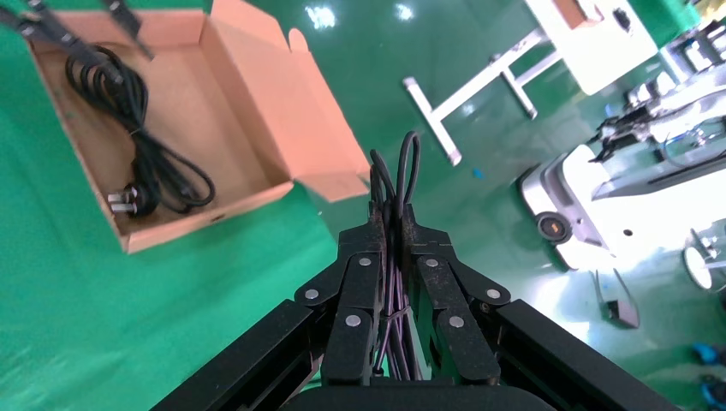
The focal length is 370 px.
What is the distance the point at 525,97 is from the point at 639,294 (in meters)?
1.400

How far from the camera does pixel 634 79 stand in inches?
117.37

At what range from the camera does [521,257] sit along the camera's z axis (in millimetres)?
1837

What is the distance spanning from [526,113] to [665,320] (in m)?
1.539

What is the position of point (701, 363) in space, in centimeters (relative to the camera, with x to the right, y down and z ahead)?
(209.2, 95.7, 230.5)

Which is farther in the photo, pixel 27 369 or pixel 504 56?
pixel 504 56

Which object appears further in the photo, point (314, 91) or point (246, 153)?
point (314, 91)

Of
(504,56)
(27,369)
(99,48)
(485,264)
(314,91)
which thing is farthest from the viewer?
(485,264)

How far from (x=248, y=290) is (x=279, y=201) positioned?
0.395 ft

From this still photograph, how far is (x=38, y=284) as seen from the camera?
0.322m

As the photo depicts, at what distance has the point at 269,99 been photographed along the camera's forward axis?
47.3cm

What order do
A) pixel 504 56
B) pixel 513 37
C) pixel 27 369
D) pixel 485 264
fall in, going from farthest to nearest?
pixel 513 37 → pixel 485 264 → pixel 504 56 → pixel 27 369

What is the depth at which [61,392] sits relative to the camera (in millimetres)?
305

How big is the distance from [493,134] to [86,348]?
211.0 cm

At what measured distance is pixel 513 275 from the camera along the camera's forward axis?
1754mm

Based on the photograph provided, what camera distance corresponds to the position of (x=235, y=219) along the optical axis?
1.442 feet

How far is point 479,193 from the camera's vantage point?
1.847 meters

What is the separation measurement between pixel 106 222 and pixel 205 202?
94 millimetres

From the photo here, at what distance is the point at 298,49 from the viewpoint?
2.006 ft

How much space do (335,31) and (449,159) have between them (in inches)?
31.15

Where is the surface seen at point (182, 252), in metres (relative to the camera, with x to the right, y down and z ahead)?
(-0.194, 0.045, 0.395)

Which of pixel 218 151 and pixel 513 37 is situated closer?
pixel 218 151

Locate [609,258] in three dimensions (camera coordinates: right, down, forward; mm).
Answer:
(1358, 268, 2056)
